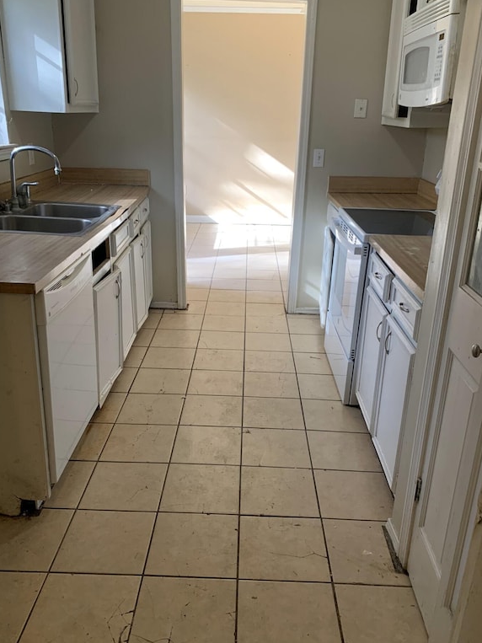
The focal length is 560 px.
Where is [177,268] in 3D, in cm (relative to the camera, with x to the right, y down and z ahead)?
(-47, -39, 411)

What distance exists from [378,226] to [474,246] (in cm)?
167

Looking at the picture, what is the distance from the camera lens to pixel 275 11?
6131 mm

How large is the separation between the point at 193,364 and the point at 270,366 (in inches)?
18.3

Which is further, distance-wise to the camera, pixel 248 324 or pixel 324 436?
pixel 248 324

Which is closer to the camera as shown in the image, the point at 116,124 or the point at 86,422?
the point at 86,422

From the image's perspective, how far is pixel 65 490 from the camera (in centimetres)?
221

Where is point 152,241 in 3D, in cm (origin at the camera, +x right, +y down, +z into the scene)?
(-64, -58, 404)

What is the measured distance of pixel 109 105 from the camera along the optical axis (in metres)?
3.73

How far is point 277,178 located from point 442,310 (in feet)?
19.5

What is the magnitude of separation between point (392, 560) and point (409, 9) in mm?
2888

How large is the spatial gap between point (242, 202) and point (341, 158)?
359 cm

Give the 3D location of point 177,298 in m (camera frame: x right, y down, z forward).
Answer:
(-0.48, -0.17, 4.20)

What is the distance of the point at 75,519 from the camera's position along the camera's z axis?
2.04 metres

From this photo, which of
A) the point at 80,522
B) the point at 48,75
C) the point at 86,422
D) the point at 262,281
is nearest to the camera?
the point at 80,522

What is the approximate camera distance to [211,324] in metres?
3.95

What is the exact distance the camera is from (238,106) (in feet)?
22.9

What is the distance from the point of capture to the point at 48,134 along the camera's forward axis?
3.72m

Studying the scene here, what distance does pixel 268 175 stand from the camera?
723cm

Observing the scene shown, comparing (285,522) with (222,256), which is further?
(222,256)

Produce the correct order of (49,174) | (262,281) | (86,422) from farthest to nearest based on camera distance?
(262,281) > (49,174) > (86,422)

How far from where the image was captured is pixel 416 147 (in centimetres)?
382

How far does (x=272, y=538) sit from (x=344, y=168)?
2.70 meters
